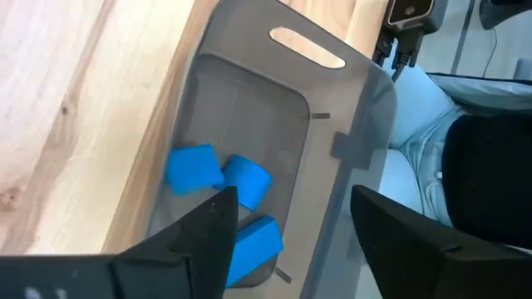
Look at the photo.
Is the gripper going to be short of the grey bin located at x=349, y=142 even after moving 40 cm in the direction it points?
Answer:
no
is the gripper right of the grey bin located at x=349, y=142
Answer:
no
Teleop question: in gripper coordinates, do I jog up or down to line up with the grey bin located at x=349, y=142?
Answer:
down
